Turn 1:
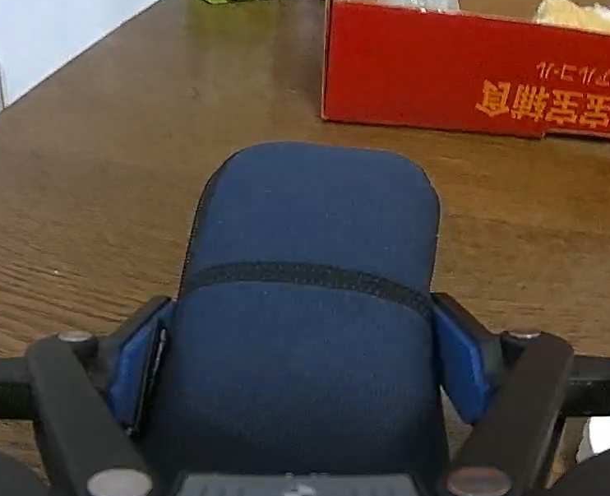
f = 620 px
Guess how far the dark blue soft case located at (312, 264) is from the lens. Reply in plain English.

Close to 14 centimetres.

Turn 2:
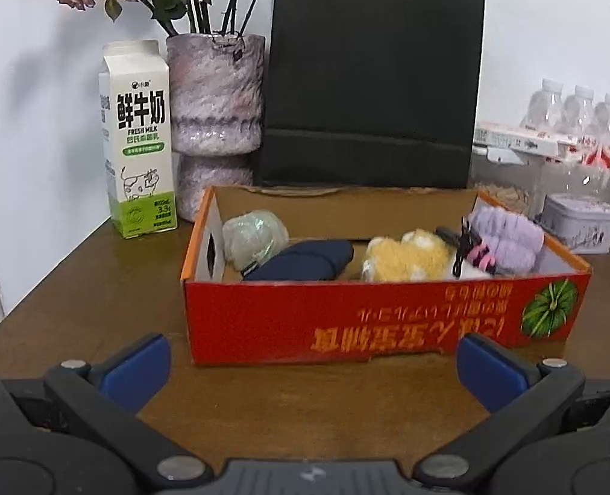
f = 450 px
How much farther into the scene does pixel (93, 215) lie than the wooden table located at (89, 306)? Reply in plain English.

Pixel (93, 215) sits 31 centimetres further back.

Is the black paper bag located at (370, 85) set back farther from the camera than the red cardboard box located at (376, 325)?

Yes

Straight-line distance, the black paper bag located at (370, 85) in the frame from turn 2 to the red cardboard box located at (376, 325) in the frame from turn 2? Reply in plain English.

Estimated: 31 centimetres.

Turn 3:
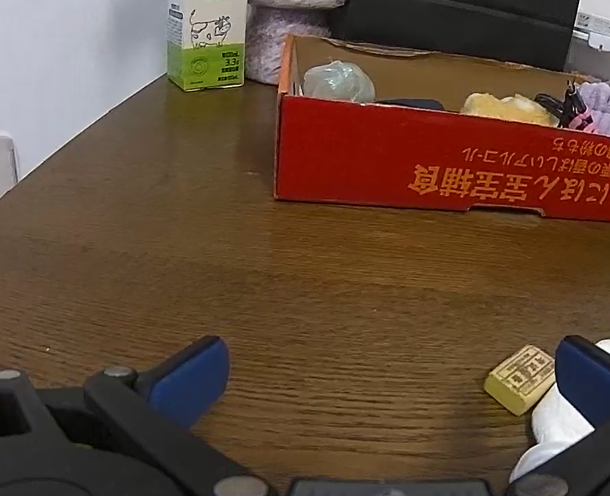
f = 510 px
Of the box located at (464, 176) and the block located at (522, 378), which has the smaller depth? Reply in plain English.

The block.

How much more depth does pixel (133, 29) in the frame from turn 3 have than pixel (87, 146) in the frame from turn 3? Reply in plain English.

Pixel (133, 29) in the frame from turn 3 is farther by 27 centimetres.

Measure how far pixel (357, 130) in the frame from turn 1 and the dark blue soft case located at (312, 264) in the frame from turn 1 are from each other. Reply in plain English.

approx 20 centimetres

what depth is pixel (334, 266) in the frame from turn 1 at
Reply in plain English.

14 centimetres from the camera.

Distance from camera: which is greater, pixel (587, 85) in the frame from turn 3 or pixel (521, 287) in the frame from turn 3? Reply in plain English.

Pixel (587, 85) in the frame from turn 3, it's more distant.

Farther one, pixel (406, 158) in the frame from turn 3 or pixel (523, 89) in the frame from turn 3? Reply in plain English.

Pixel (523, 89) in the frame from turn 3, by depth.

